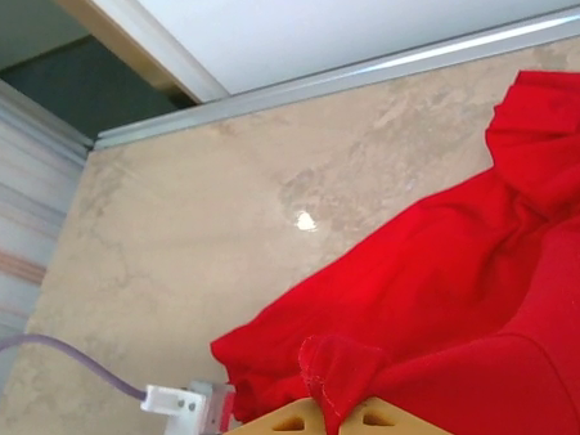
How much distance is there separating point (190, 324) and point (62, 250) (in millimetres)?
350

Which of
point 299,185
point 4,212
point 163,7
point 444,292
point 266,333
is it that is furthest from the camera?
point 4,212

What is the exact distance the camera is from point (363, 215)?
569mm

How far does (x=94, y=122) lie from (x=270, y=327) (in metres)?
2.389

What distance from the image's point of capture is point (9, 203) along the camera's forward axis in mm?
892

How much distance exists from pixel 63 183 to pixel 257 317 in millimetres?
584

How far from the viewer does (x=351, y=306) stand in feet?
1.677

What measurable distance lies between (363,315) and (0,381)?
2.182 feet

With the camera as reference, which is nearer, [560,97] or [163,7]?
[560,97]

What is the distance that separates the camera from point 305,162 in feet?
2.146

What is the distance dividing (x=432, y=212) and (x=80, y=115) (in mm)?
2637

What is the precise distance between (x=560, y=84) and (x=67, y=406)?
2.355 feet

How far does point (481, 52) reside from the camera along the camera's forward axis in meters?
0.581

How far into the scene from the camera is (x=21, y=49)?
3343 mm

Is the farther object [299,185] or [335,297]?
[299,185]

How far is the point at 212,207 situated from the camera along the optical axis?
71.2 cm

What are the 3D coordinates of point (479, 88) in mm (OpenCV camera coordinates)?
(213, -146, 560)

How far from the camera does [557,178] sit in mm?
433

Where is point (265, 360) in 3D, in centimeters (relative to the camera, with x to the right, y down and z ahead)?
(-2.5, 14.9, 52.6)

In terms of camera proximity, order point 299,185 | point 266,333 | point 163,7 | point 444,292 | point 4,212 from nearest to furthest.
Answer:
point 444,292 → point 266,333 → point 299,185 → point 163,7 → point 4,212

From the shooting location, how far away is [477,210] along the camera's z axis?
0.487m

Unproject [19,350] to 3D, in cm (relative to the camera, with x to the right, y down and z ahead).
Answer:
(-41.7, 20.7, 80.8)

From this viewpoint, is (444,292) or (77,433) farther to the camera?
(77,433)
